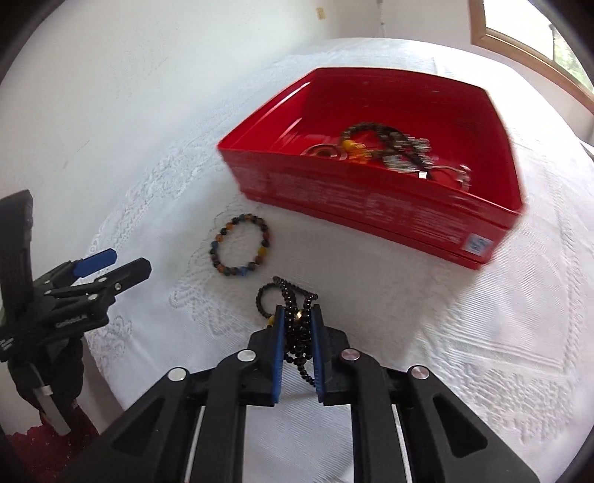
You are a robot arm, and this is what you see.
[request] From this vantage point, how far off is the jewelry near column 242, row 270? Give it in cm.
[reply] 18.4
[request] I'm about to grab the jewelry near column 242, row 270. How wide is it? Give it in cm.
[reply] 5.9
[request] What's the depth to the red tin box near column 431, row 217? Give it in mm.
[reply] 119
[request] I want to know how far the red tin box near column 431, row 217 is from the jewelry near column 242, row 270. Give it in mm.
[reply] 147
